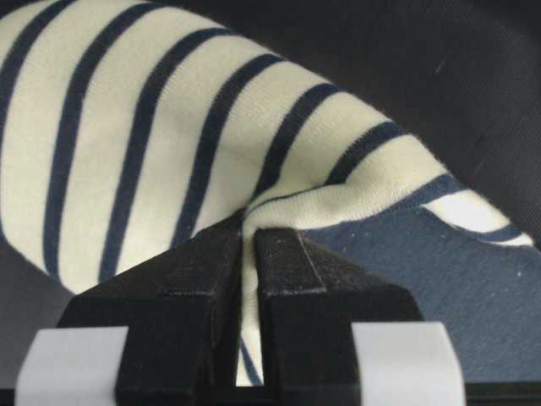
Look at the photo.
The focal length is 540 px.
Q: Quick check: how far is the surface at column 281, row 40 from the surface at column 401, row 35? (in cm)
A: ~3.8 centimetres
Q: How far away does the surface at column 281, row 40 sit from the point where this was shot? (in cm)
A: ~17.5 centimetres
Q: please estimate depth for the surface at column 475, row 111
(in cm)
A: ~17.5 centimetres
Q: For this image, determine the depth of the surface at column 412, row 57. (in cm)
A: ~17.3 centimetres
